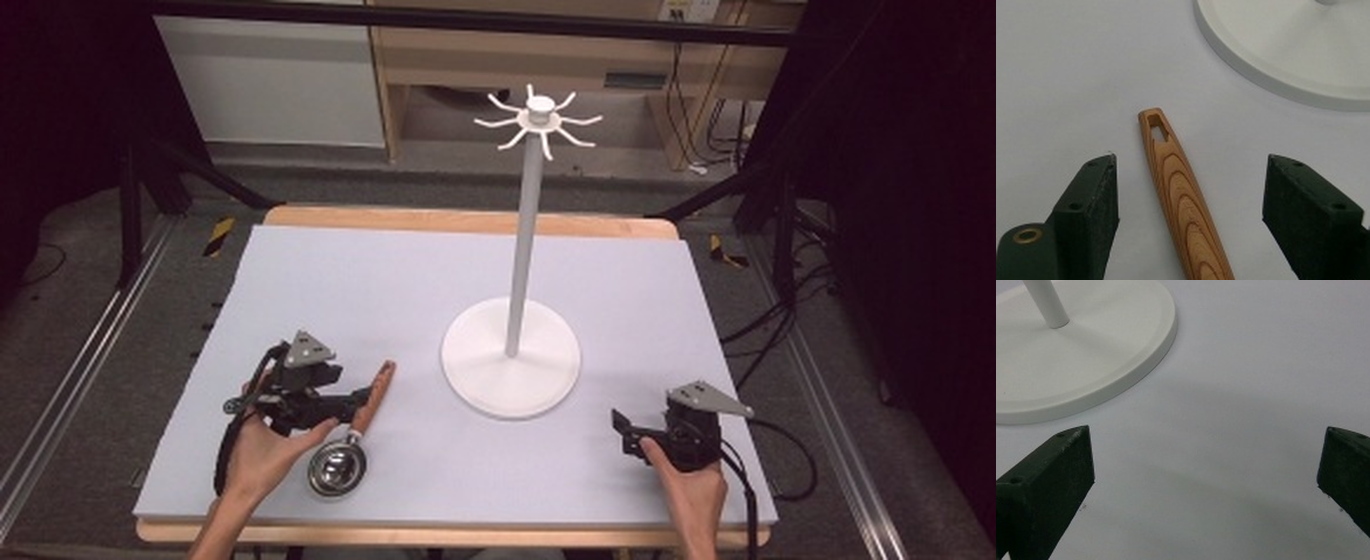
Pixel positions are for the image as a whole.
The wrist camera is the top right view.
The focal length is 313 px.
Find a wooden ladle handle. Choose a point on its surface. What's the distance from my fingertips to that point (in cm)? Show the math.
Where the fingertips would meet: at (1185, 181), depth ~ 11.4 cm
Wooden ladle handle: at (1188, 210), depth ~ 15.4 cm
Forward = object depth - fingertip depth = 15.4 - 11.4 = 4.0 cm
Right of the fingertips ~ 0.5 cm
Down from the fingertips ~ 1.7 cm
Straight-line distance = sqrt(forward**2 + right**2 + down**2) = sqrt(4.0**2 + 0.5**2 + 1.7**2) = 4.4 cm
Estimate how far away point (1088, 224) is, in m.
0.072
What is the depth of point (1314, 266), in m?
0.076
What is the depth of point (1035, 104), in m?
0.204
